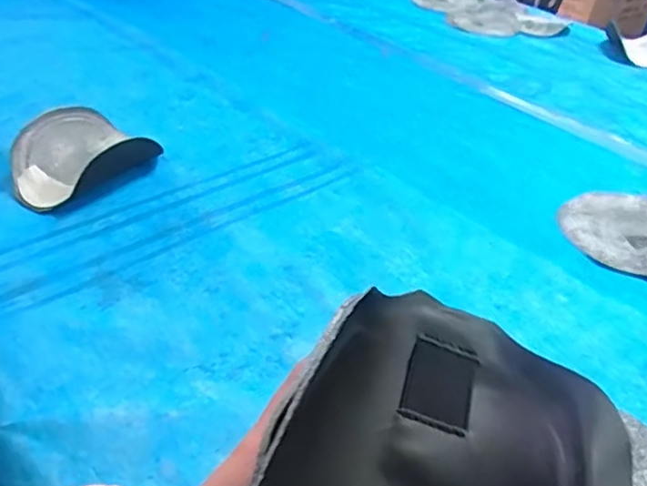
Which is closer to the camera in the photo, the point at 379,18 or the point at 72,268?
the point at 72,268

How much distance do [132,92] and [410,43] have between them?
484 mm

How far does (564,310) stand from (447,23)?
790 mm

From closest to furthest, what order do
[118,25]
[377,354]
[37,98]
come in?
[377,354]
[37,98]
[118,25]

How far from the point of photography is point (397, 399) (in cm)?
21.2

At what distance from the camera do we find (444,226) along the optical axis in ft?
1.856

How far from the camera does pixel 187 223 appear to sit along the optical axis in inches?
21.59

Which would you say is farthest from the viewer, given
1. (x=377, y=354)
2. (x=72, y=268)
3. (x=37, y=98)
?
(x=37, y=98)

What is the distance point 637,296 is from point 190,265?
380 millimetres

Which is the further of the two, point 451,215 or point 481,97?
point 481,97

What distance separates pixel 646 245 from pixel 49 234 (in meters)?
0.550

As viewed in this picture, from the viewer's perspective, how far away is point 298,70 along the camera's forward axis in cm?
86.7

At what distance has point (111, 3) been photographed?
1171 millimetres

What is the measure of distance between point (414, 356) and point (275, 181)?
0.420 m

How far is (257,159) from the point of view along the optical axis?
655mm

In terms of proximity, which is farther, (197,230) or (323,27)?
(323,27)

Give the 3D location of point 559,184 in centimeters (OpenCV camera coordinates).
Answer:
(25.7, -6.4, 63.7)

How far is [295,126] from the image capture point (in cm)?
70.8

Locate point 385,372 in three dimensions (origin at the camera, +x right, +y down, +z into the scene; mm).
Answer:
(22, 47, 211)

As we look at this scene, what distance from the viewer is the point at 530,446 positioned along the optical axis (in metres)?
0.196

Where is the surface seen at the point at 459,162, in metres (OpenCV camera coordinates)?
(0.154, -0.091, 0.667)

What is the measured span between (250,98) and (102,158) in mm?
260

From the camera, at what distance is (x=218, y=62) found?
87.5 cm
